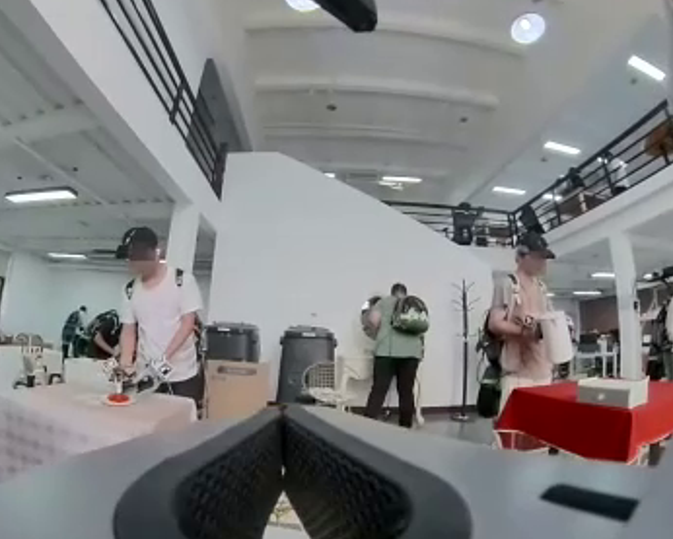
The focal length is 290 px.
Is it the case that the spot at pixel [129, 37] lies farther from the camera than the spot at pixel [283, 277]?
No
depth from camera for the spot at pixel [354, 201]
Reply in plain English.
Measured from the camera, the spot at pixel [354, 201] is 14.3 feet away.
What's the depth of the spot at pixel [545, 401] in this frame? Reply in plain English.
The spot at pixel [545, 401] is at a depth of 4.1 feet.
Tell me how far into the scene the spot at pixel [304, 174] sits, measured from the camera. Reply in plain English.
From the lens, the spot at pixel [304, 174] is about 14.4 feet away.
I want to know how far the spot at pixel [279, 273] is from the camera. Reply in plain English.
The depth of the spot at pixel [279, 273] is 12.6 feet.
